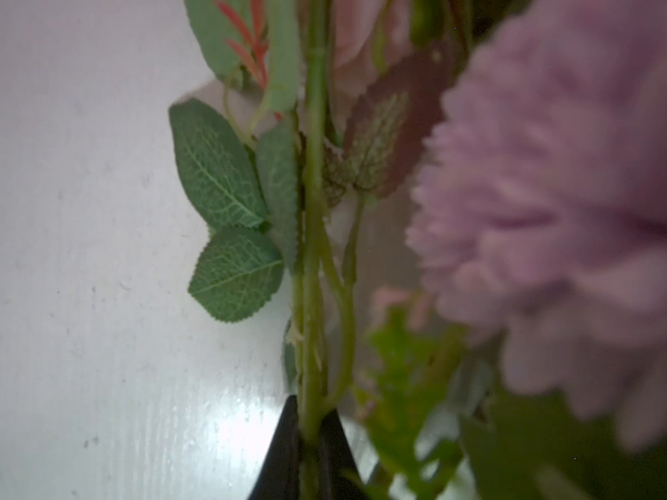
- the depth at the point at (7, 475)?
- The point at (7, 475) sits about 11.5 cm away.
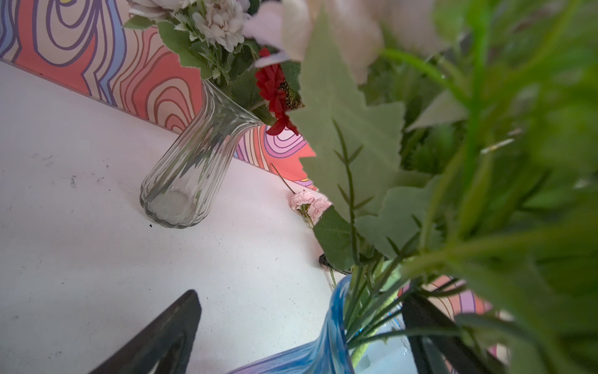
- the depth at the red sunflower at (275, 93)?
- The red sunflower at (275, 93) sits about 18.3 cm away.
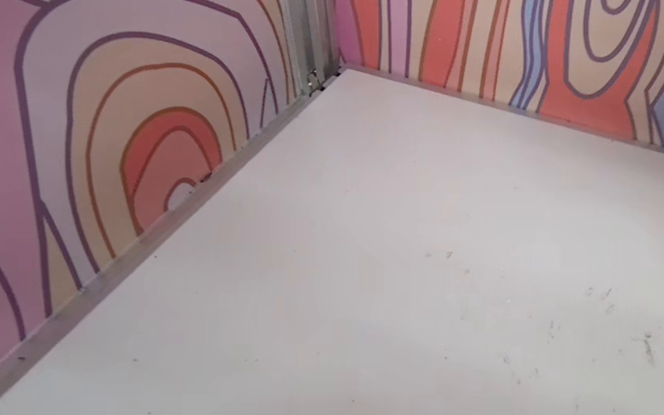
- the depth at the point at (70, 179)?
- The point at (70, 179) sits about 39.6 cm away.
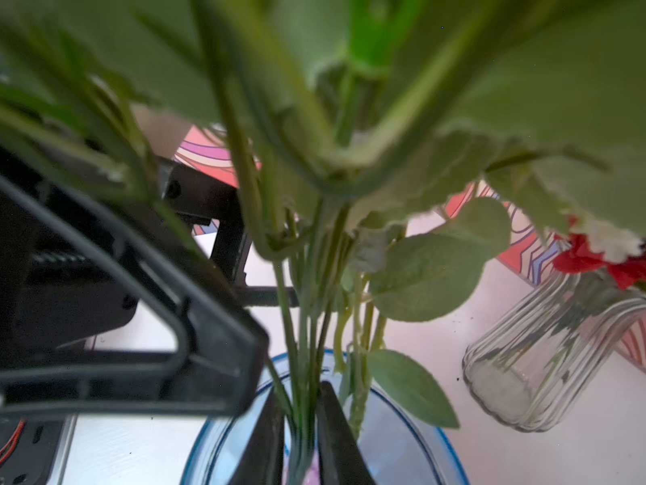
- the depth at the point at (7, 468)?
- The point at (7, 468) sits about 23.7 cm away.
